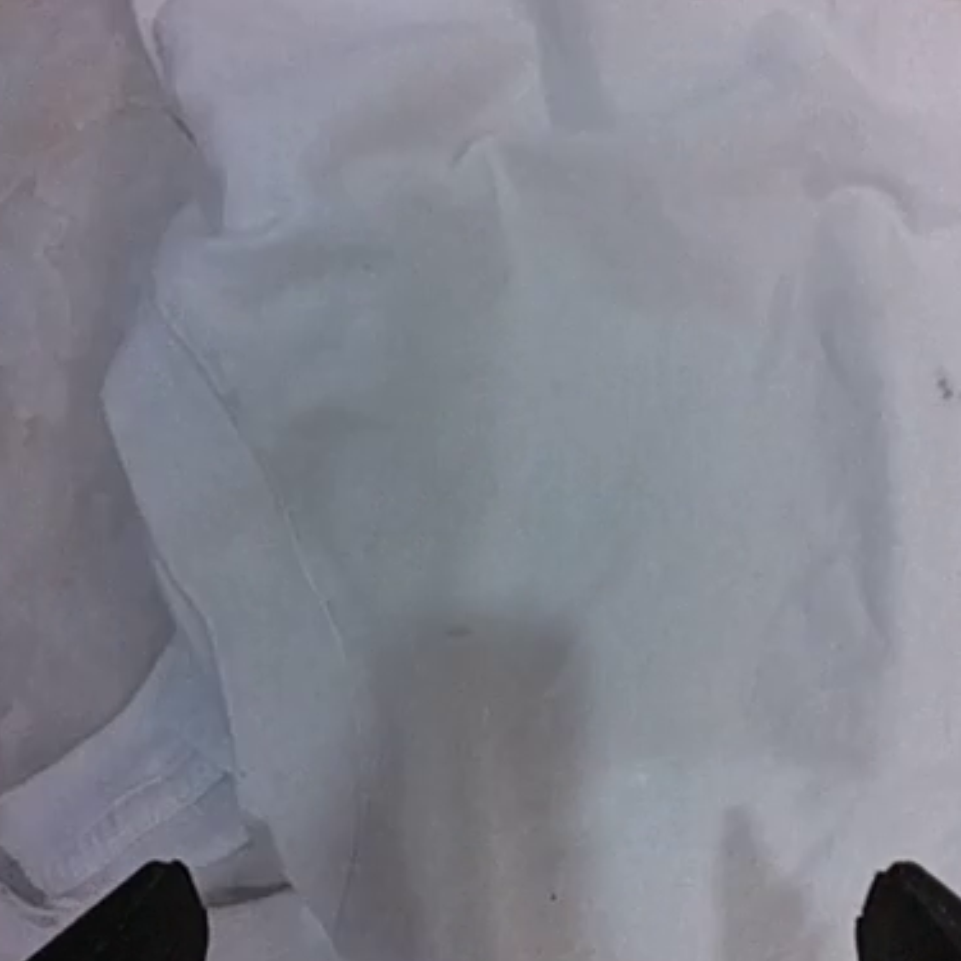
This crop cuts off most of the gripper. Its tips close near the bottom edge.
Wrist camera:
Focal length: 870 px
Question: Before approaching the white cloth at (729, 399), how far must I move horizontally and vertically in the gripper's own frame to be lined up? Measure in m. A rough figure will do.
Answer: Right by 0.04 m, up by 0.03 m.

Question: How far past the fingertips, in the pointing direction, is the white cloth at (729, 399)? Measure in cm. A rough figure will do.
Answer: 10 cm.

